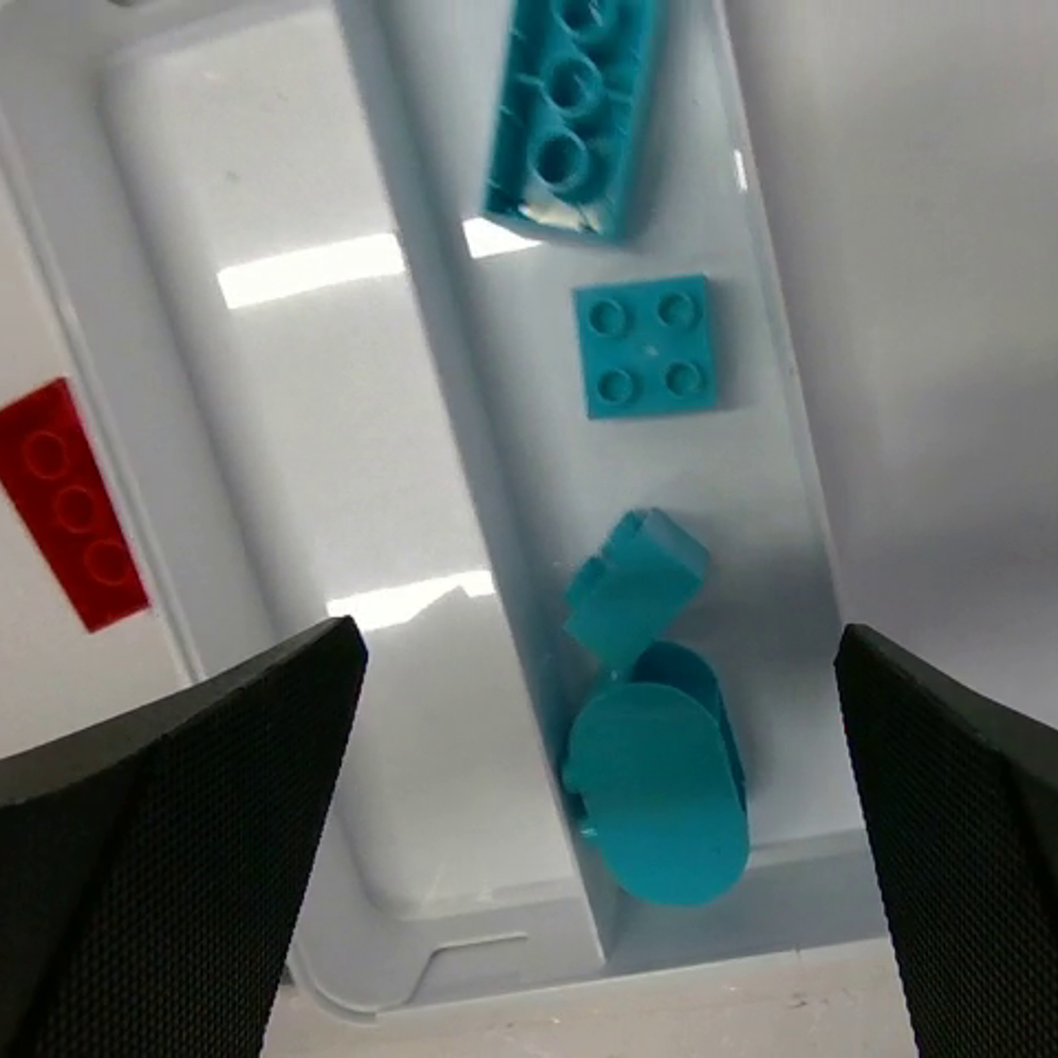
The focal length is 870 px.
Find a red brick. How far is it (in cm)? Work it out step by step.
Position in the image: (60, 532)
Opposite edges: (15, 402), (123, 618)
Apparent size = sqrt((123 - 15)**2 + (618 - 402)**2) = 241 px
Physical size ~ 6.4 cm
Distance = focal length * physical size / apparent size = 870 * 6.4 / 241 = 23.1 cm
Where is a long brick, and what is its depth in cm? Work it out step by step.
Position in the image: (571, 113)
Opposite edges: (499, 103), (643, 124)
Apparent size = sqrt((643 - 499)**2 + (124 - 103)**2) = 146 px
Physical size ~ 3.3 cm
Distance = focal length * physical size / apparent size = 870 * 3.3 / 146 = 19.7 cm
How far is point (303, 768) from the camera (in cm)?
12.3
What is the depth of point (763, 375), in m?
0.22
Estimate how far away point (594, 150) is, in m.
0.20
